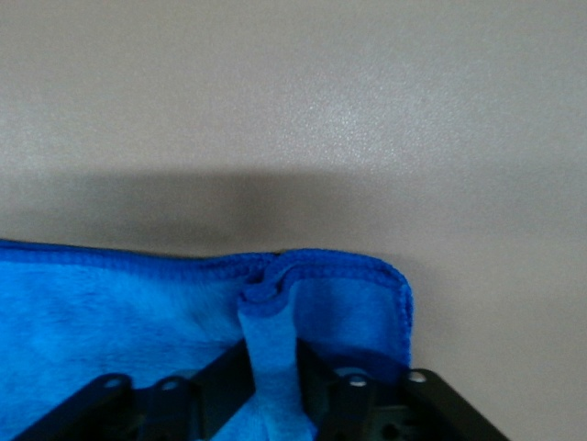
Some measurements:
<question>Work out how much farther the spot at [557, 367] lies from the camera than the towel at [266, 339] does. (in centimetres) Digits only.</question>
<answer>2.5</answer>
<question>Estimate depth: the spot at [437, 91]. (in centimetres) Digits only.</question>
<answer>13.1</answer>
<question>i need the depth for the spot at [539, 363]
(in centimetres) Digits only.</question>
<answer>14.8</answer>
